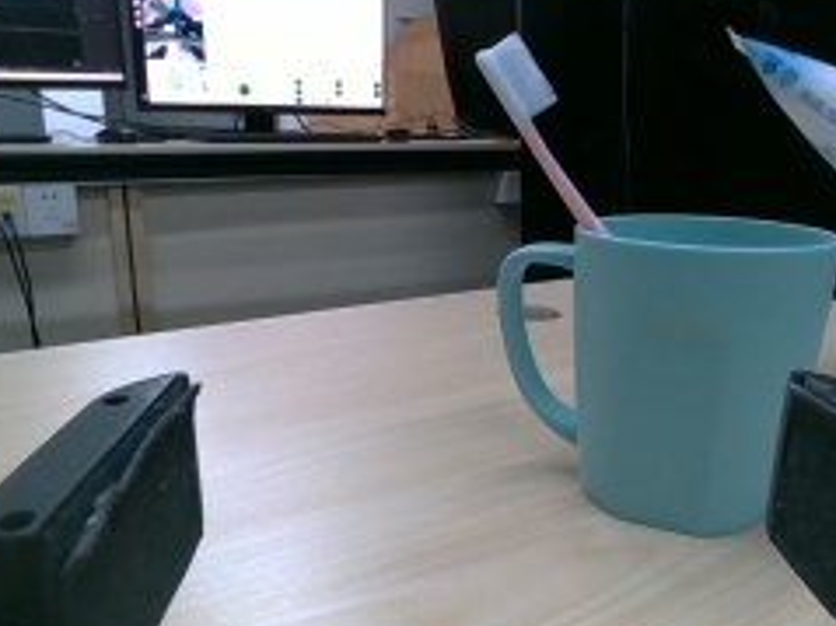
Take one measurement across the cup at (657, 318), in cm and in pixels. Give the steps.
True size ≈ 12.3 cm
Endpoints: (613, 513), (681, 213)
Size in pixels = sqrt((681 - 613)^2 + (513 - 213)^2) = 308 px
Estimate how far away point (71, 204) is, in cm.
131.0
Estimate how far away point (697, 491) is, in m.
0.256
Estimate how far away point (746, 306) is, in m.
0.229
